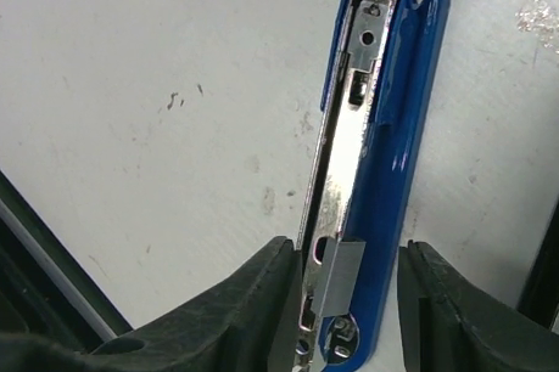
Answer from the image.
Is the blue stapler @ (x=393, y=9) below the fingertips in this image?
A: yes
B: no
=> B
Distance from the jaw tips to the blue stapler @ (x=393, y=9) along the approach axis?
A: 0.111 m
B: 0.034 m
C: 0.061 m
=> C
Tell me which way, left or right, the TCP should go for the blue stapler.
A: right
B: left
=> A
